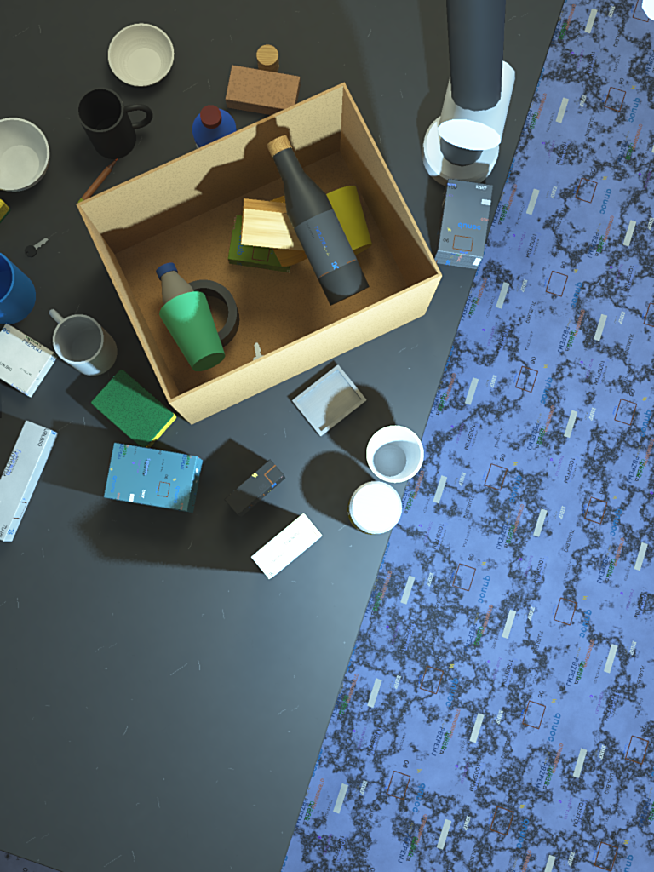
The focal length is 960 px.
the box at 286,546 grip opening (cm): 4
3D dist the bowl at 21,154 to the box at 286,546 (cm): 77
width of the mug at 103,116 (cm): 10
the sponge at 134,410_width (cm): 7
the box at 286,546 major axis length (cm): 9
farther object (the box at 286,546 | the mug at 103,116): mug
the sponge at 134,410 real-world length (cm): 11
